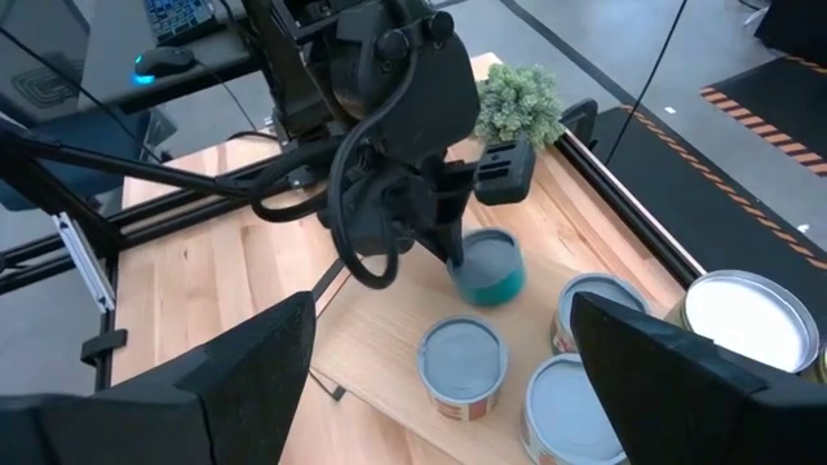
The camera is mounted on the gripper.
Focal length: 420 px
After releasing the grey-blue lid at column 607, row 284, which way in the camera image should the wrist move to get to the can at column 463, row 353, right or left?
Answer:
left
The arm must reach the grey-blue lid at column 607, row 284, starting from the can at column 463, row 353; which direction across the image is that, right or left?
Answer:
right
